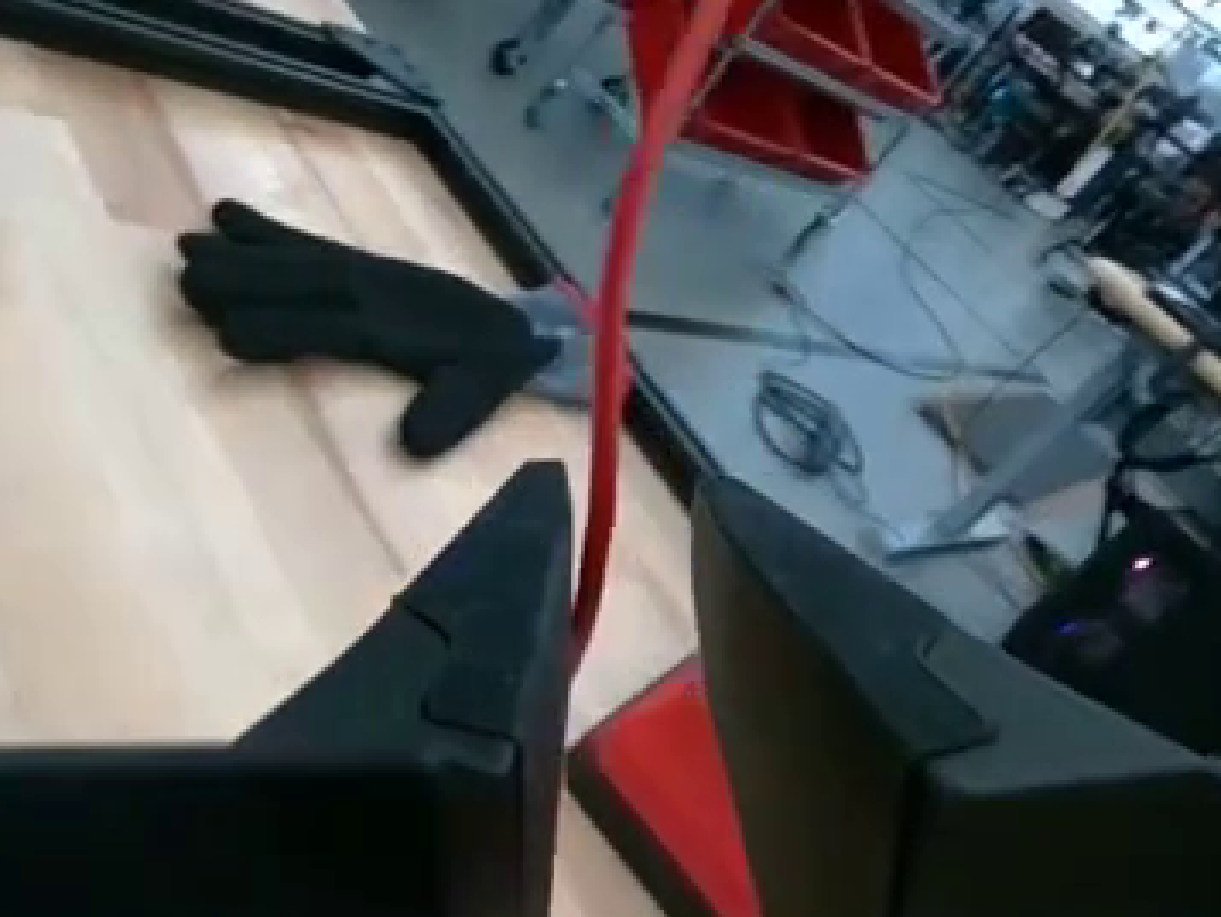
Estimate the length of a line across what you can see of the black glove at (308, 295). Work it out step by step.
Real span: about 14.2 cm
Opposite edges: (193, 232), (502, 402)
Span in the image = sqrt((502 - 193)^2 + (402 - 232)^2) = 353 px
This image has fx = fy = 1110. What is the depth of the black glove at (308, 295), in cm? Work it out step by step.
Depth = focal length * real span / span in the image = 1110 * 14.2 / 353 = 44.7 cm
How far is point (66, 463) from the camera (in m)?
0.322
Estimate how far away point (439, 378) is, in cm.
44.9
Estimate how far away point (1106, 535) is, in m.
2.484
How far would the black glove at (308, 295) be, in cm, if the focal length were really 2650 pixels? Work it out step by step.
Depth = focal length * real span / span in the image = 2650 * 14.2 / 353 = 106.6 cm
